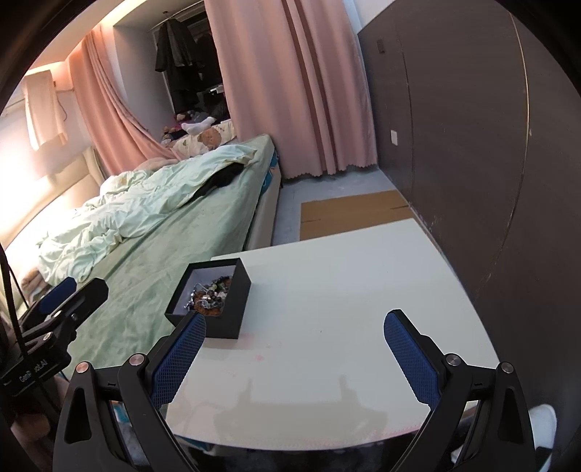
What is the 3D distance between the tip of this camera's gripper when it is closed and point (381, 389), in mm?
171

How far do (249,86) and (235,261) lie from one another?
158.0 cm

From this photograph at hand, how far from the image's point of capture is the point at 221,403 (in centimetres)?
22.4

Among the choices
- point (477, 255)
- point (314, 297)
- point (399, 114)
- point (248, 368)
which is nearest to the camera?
point (248, 368)

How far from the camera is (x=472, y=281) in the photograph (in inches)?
24.77

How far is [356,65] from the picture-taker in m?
1.151

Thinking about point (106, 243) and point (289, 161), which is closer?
point (106, 243)

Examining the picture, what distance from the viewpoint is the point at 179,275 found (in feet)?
1.473

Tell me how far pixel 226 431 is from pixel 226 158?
36.38 inches

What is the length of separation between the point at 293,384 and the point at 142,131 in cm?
218.3

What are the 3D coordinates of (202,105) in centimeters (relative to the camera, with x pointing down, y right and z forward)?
(-192.2, -121.7, 235.5)

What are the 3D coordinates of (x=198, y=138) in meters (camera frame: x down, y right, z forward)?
(-0.956, -0.812, 1.623)

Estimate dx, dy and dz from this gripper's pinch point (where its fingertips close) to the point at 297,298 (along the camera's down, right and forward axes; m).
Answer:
(0.038, 0.006, 0.210)

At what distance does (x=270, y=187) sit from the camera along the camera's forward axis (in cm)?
123.5

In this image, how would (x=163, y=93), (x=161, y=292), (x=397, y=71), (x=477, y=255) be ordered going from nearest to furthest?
(x=161, y=292) → (x=477, y=255) → (x=397, y=71) → (x=163, y=93)

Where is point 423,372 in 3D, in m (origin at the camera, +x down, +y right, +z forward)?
(0.047, 0.050, 0.066)

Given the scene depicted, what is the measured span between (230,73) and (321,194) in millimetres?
1174

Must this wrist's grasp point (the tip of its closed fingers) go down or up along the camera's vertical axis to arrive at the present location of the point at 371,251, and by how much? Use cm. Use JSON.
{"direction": "up", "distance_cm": 3.4}

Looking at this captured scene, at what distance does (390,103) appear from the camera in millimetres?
1058

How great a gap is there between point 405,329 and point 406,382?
177 mm

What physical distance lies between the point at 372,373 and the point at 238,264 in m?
0.247

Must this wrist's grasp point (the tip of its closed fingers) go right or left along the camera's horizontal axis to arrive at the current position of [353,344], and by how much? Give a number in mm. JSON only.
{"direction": "right", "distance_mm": 74}

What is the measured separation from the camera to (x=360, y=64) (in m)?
1.151

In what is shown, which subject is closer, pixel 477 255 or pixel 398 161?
pixel 477 255

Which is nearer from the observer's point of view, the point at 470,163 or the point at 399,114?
the point at 470,163

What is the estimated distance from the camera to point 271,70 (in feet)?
3.995

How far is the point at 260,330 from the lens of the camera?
12.09 inches
